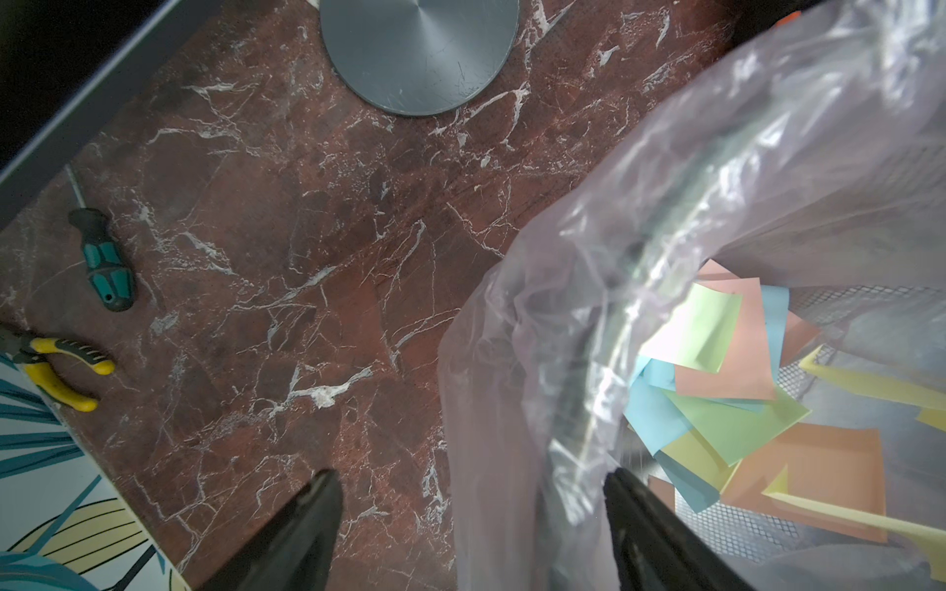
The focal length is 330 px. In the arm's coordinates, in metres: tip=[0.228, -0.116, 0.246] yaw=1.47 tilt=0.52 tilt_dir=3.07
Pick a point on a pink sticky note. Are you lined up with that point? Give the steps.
Pink sticky note: pixel (744, 378)
Spot straight below the gripper: (476, 361)
Error right in the picture ≈ 0.166 m
Error up in the picture ≈ 0.007 m (as if seen from straight overhead; perspective puts the point's pixel below the landing spot)
Picture right, in the arm's axes = (cos(yaw), sin(yaw)) = (cos(1.47), sin(1.47)) = (0.101, 0.995)
Picture up, in the arm's axes = (-sin(yaw), cos(yaw)) = (-0.995, 0.101)
Move = error right × picture right + error up × picture up = 0.166 × (0.101, 0.995) + 0.007 × (-0.995, 0.101) = (0.010, 0.166) m
Target = tip + move = (0.228, -0.116) + (0.010, 0.166) = (0.238, 0.050) m
Length of the move = √(0.010² + 0.166²) = 0.166 m
Lined up (within 0.02 m)? 0.166 ≥ 0.02, so no
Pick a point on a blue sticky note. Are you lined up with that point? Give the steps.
Blue sticky note: pixel (658, 421)
Spot straight below the gripper: (476, 361)
Error right in the picture ≈ 0.129 m
Error up in the picture ≈ -0.028 m
Picture right, in the arm's axes = (cos(yaw), sin(yaw)) = (cos(1.47), sin(1.47)) = (0.101, 0.995)
Picture up, in the arm's axes = (-sin(yaw), cos(yaw)) = (-0.995, 0.101)
Move = error right × picture right + error up × picture up = 0.129 × (0.101, 0.995) + (-0.028) × (-0.995, 0.101) = (0.041, 0.126) m
Target = tip + move = (0.228, -0.116) + (0.041, 0.126) = (0.269, 0.010) m
Length of the move = √(0.041² + 0.126²) = 0.133 m
Lined up (within 0.02 m)? 0.133 ≥ 0.02, so no
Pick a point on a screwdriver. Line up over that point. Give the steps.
Screwdriver: pixel (110, 276)
Spot straight below the gripper: (476, 361)
Error right in the picture ≈ -0.354 m
Error up in the picture ≈ 0.080 m
Picture right, in the arm's axes = (cos(yaw), sin(yaw)) = (cos(1.47), sin(1.47)) = (0.101, 0.995)
Picture up, in the arm's axes = (-sin(yaw), cos(yaw)) = (-0.995, 0.101)
Move = error right × picture right + error up × picture up = -0.354 × (0.101, 0.995) + 0.080 × (-0.995, 0.101) = (-0.115, -0.344) m
Target = tip + move = (0.228, -0.116) + (-0.115, -0.344) = (0.113, -0.460) m
Length of the move = √((-0.115)² + (-0.344)²) = 0.363 m
Lined up already (within 0.02 m)? 0.363 ≥ 0.02, so no
